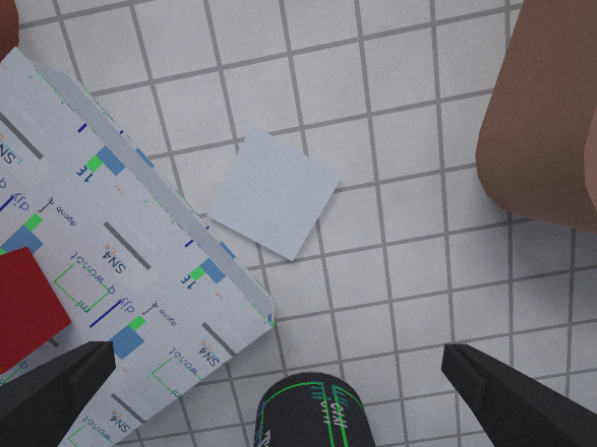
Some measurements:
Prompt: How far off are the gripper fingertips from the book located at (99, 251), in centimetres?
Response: 9.9

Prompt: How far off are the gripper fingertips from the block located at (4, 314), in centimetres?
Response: 10.8

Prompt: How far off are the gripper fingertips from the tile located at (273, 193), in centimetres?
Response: 8.9

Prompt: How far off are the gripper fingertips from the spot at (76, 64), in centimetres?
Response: 16.3

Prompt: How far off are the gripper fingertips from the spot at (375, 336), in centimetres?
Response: 11.0

